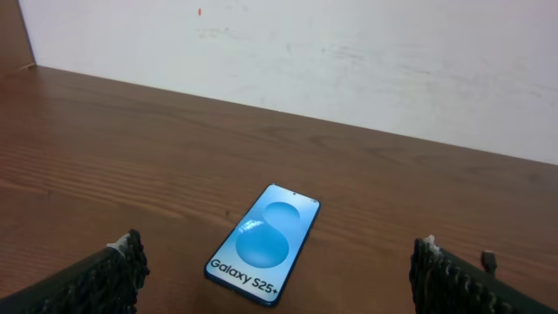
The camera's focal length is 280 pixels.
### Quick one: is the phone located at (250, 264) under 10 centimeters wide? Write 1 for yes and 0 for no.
1

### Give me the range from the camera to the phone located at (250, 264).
10.6 inches

